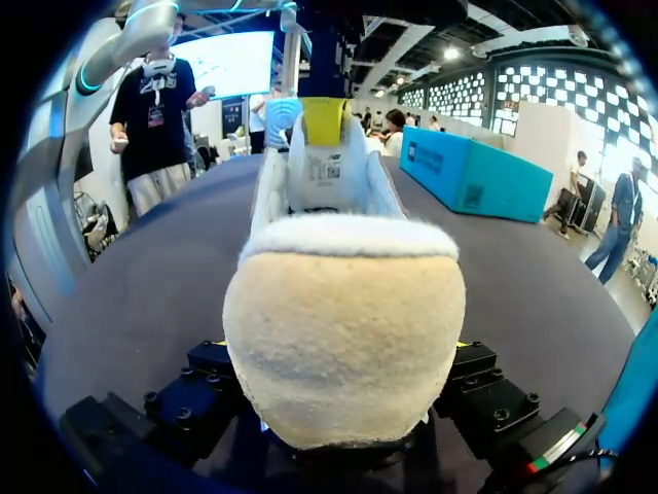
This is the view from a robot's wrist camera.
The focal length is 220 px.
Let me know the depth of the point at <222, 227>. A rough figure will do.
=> The distance from the camera to the point at <222, 227> is 271 mm.
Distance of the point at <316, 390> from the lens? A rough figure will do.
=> The distance between the lens and the point at <316, 390> is 48 mm.
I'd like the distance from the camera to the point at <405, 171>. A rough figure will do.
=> The depth of the point at <405, 171> is 589 mm.
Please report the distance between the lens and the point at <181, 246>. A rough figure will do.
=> The point at <181, 246> has a depth from the camera of 229 mm.
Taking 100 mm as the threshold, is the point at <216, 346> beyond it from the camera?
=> no
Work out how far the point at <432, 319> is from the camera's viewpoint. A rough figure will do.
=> The z-distance from the camera to the point at <432, 319> is 49 mm.
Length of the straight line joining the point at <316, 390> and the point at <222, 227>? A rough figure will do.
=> Going straight from the point at <316, 390> to the point at <222, 227> covers 286 mm.
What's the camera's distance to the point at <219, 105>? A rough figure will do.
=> The estimated depth of the point at <219, 105> from the camera is 3250 mm.
